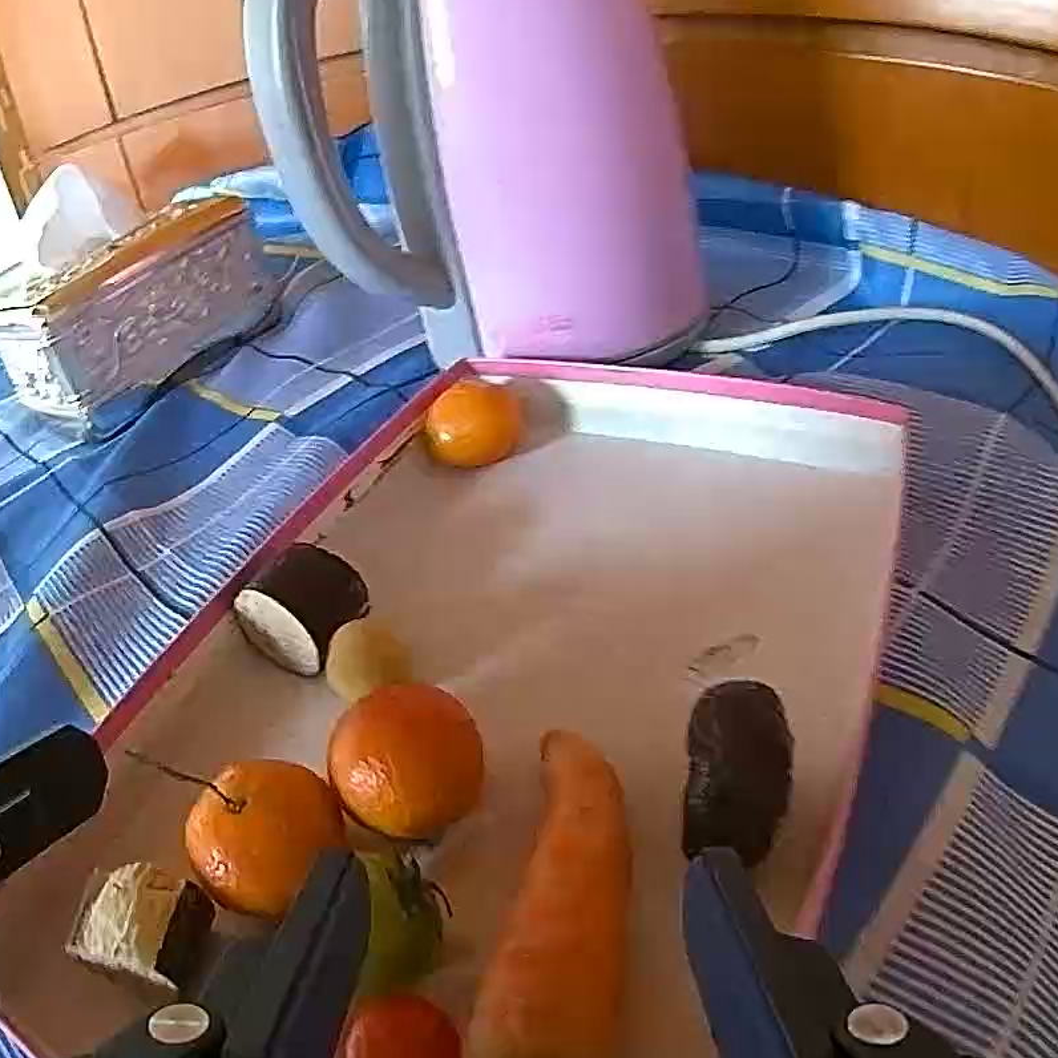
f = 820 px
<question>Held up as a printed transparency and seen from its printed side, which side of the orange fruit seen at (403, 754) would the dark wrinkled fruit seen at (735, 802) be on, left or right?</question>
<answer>Right.</answer>
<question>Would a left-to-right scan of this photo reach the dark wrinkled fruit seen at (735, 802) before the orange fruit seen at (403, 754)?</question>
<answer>No.</answer>
